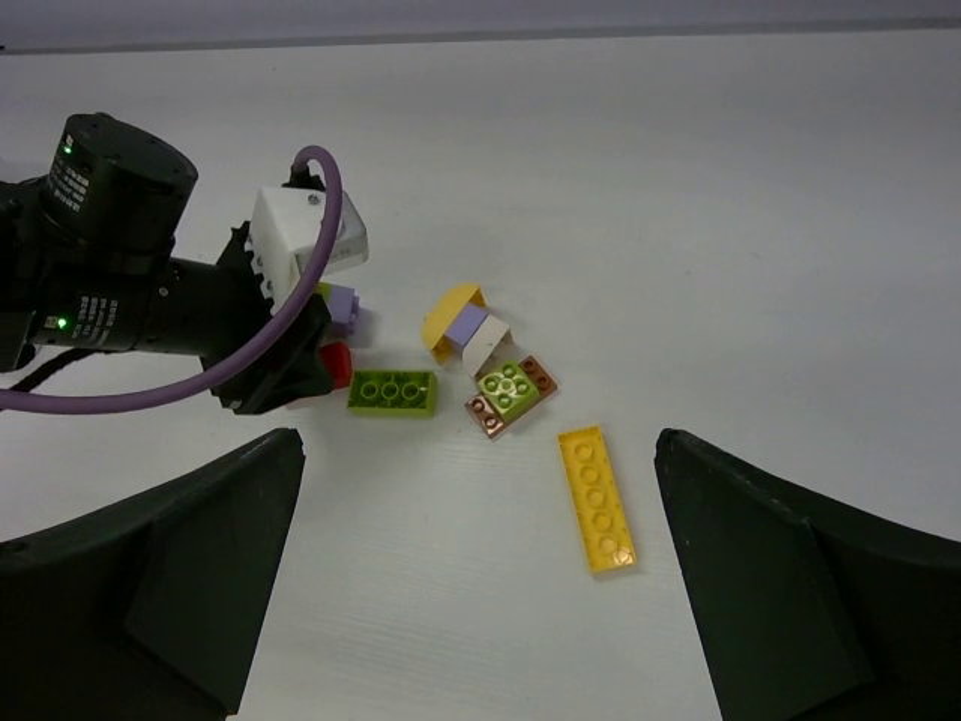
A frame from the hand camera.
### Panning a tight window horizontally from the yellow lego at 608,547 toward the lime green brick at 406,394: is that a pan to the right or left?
left

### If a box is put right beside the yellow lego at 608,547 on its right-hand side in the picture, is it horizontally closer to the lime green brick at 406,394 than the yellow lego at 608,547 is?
no

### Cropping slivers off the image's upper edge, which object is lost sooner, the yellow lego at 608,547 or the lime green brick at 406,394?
the lime green brick

